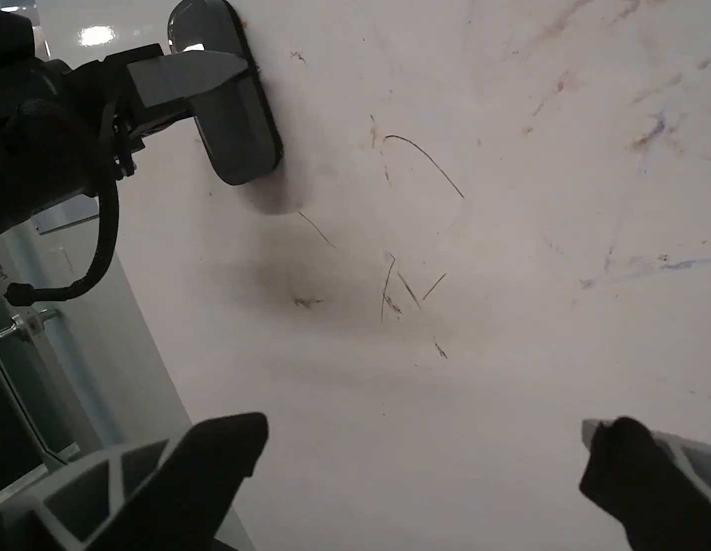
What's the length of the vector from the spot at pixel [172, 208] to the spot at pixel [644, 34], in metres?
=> 0.395
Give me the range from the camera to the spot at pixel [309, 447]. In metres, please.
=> 0.471
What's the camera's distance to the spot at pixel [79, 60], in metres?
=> 0.456
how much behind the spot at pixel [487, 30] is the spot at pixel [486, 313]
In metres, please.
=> 0.062
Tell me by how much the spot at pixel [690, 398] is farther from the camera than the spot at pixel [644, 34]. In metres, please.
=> 0.043
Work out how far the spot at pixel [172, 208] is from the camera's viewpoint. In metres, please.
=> 0.452
